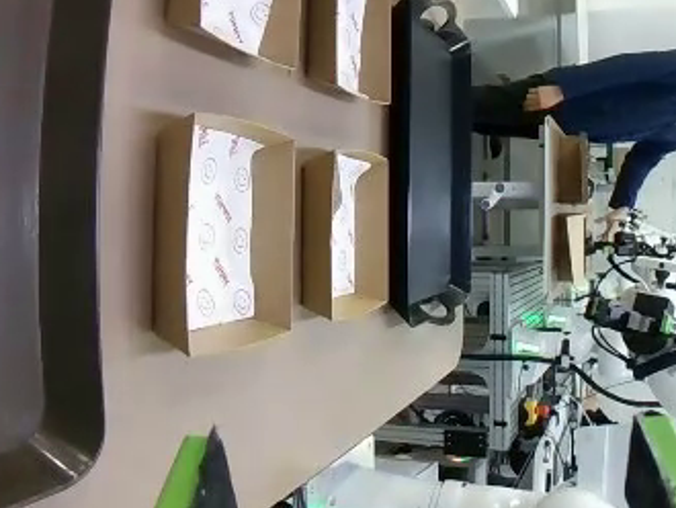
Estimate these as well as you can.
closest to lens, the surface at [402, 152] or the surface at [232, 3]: the surface at [232, 3]
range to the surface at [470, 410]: 249.5 cm
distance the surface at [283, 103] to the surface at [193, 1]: 16.5 cm
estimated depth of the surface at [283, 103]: 59.1 cm
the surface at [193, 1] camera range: 43.6 cm
